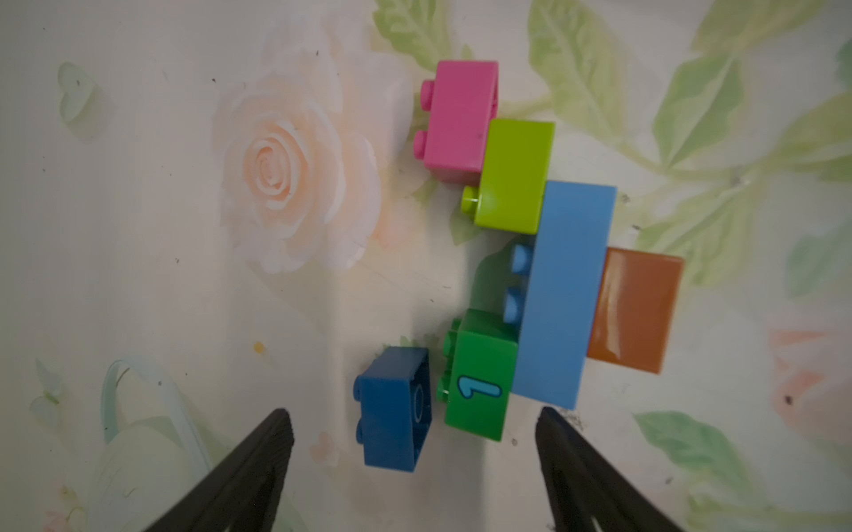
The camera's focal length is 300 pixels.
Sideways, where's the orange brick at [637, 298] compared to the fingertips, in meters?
Right 0.066 meters
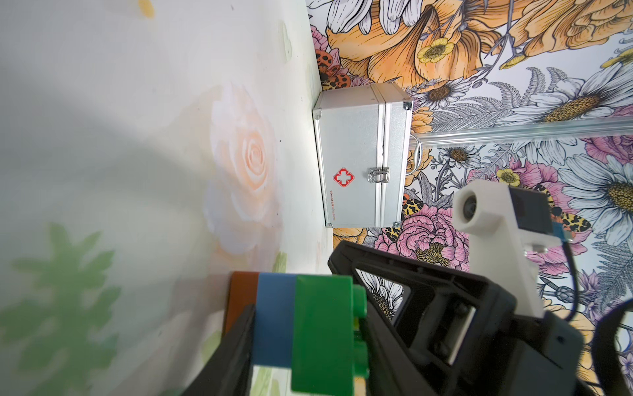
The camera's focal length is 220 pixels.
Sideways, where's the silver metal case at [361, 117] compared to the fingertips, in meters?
Right 0.087 meters
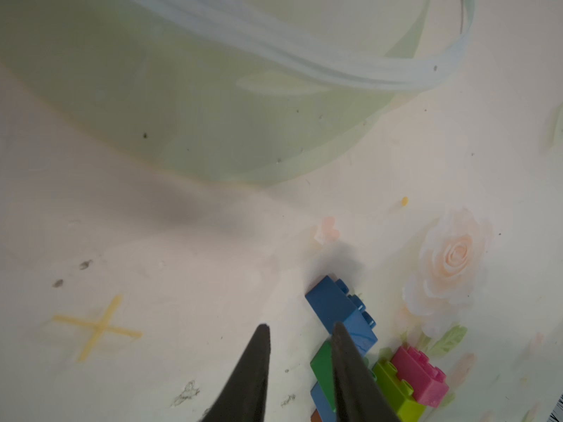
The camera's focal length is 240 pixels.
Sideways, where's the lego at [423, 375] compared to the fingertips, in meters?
Right 0.093 meters
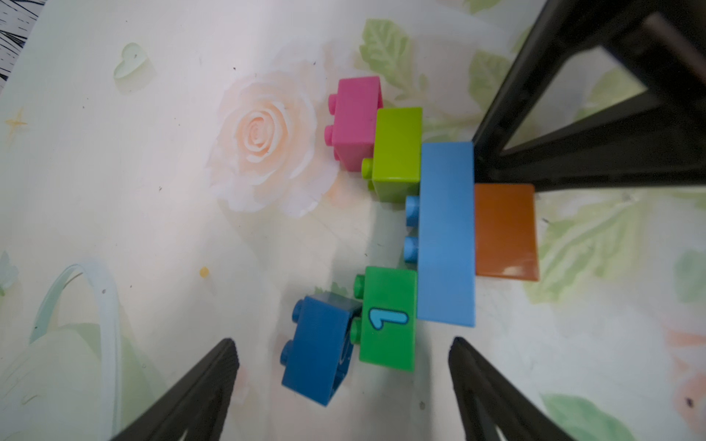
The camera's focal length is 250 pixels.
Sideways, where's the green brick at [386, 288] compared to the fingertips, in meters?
Right 0.015 meters
